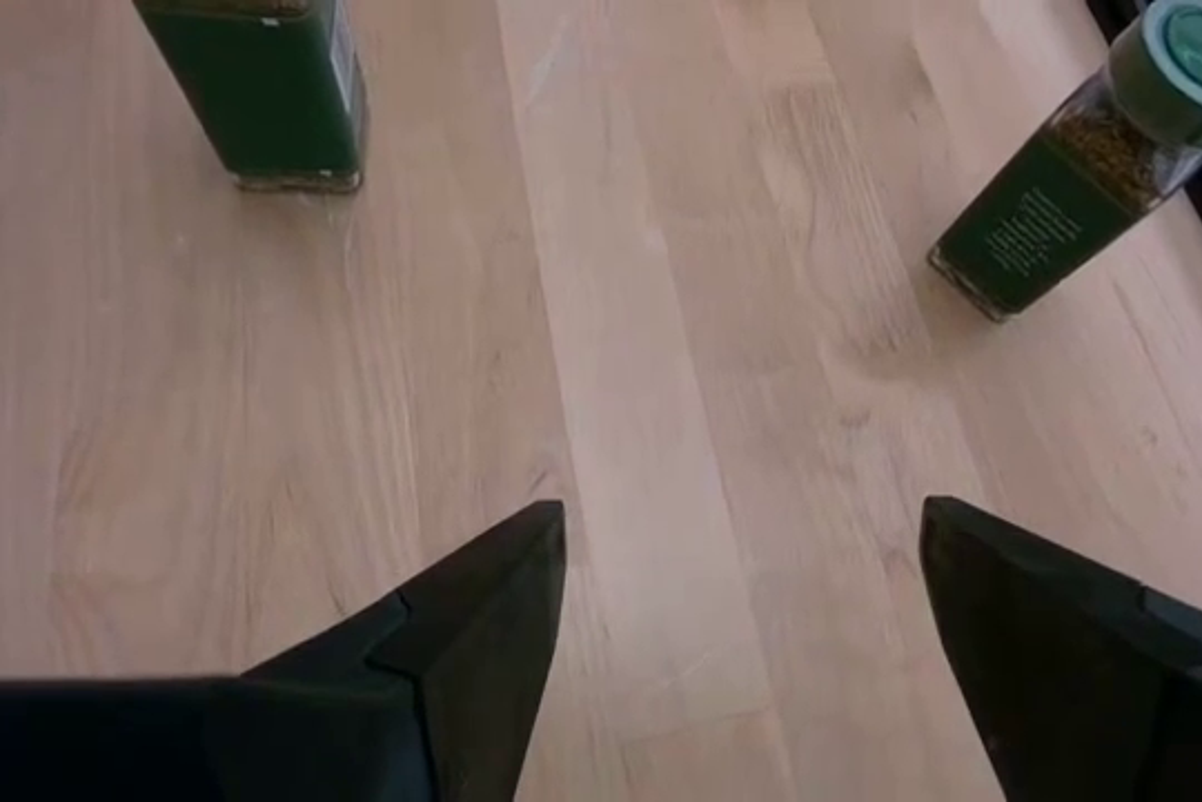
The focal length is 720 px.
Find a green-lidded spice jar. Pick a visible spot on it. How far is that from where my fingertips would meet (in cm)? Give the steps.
Where the fingertips would meet: at (740, 529), depth: about 10.9 cm
Green-lidded spice jar: at (1180, 92), depth: about 18.6 cm
Ahead = object depth - fingertip depth = 18.6 - 10.9 = 7.7 cm
Right of the fingertips: about 12.2 cm
Down from the fingertips: about -10.0 cm
Total distance = sqrt(ahead^2 + right^2 + down^2) = sqrt(7.7^2 + 12.2^2 + (-10.0)^2) = 17.6 cm
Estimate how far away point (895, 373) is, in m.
0.263
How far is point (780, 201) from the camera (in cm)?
28.2
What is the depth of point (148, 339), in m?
0.215
